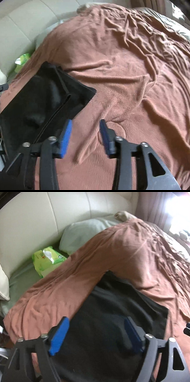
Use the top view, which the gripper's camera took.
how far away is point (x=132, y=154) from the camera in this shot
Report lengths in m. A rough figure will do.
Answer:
0.06 m
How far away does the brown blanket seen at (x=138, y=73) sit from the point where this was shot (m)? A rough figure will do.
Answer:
0.23 m
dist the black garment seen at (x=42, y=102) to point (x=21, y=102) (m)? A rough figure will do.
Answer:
0.08 m
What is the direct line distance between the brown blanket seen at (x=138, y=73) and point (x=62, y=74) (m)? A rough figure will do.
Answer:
0.20 m
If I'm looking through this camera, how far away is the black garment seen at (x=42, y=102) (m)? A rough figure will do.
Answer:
0.19 m
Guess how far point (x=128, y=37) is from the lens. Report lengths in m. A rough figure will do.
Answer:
0.26 m
